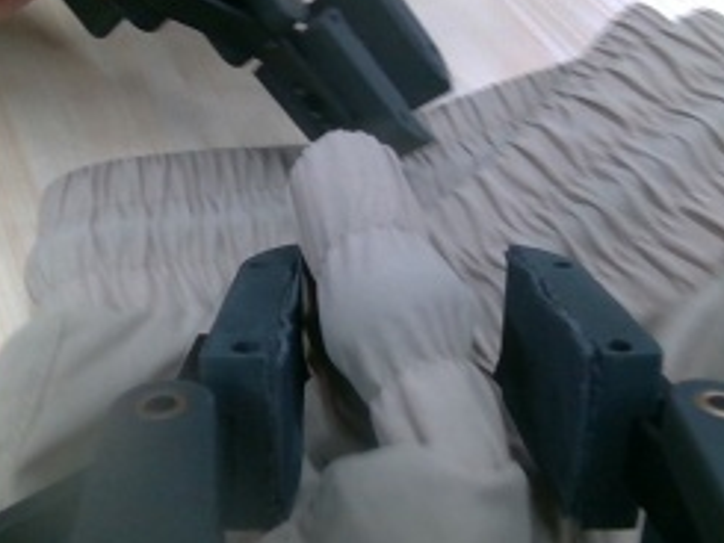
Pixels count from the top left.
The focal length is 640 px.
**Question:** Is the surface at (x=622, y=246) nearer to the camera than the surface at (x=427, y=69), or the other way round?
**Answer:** The surface at (x=622, y=246)

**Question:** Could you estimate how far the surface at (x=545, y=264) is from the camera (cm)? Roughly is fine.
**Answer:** 9 centimeters

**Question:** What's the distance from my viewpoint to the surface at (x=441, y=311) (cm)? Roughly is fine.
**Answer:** 9 centimeters

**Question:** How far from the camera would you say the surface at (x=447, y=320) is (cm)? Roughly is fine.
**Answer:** 9 centimeters

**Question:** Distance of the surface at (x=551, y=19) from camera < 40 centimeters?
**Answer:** Yes

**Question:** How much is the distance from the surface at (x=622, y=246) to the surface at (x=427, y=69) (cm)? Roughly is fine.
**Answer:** 7 centimeters

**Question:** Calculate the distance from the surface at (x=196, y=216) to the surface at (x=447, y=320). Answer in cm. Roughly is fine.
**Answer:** 9 centimeters

